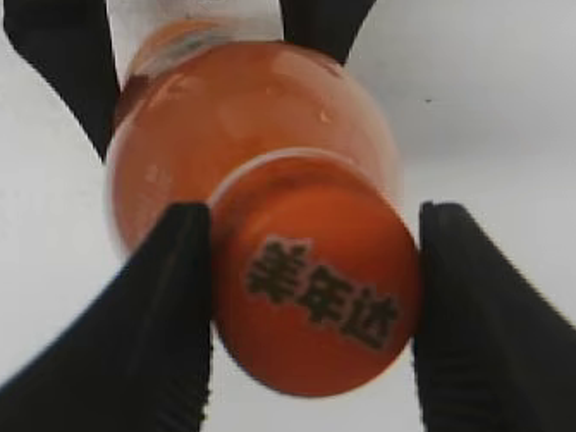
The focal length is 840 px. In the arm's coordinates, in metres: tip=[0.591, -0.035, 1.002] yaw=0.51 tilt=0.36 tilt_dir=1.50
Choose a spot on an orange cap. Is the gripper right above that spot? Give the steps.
Orange cap: pixel (318, 295)
Going straight down, the gripper lands at: (317, 273)
Error right in the image ≈ -0.003 m
Error up in the image ≈ 0.001 m
Image right, in the arm's axes = (cos(yaw), sin(yaw)) = (cos(0.51), sin(0.51)) = (0.873, 0.488)
Image up, in the arm's axes = (-sin(yaw), cos(yaw)) = (-0.488, 0.873)
Move = error right × image right + error up × image up = -0.003 × (0.873, 0.488) + 0.001 × (-0.488, 0.873) = (-0.003, -0.001) m
New position = tip + move = (0.591, -0.035) + (-0.003, -0.001) = (0.588, -0.036) m
Length of the move = √((-0.003)² + (-0.001)²) = 0.003 m
Lined up (within 0.02 m)? 0.003 < 0.02, so yes
